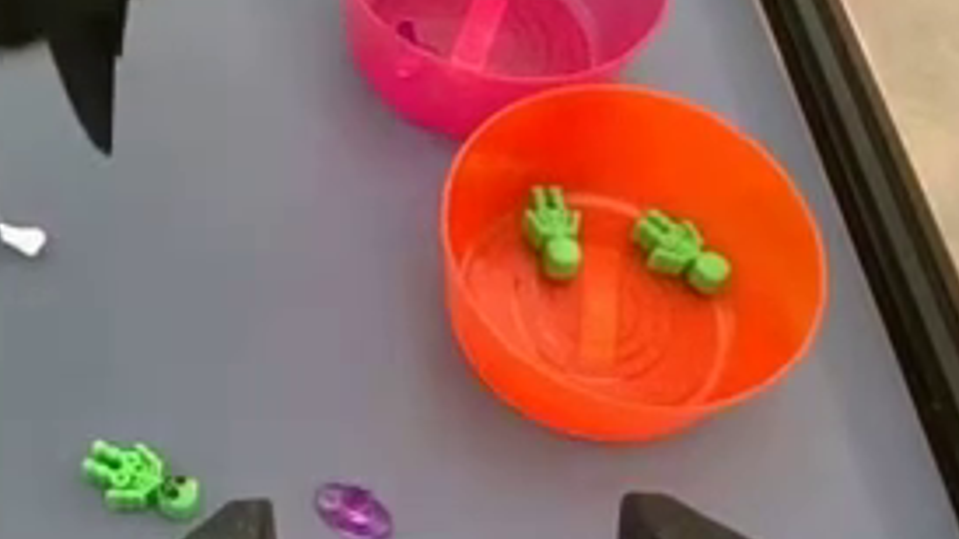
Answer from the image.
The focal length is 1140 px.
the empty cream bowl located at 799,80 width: No empty cream bowl in this image.
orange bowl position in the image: 628,257
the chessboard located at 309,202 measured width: Not in frame.
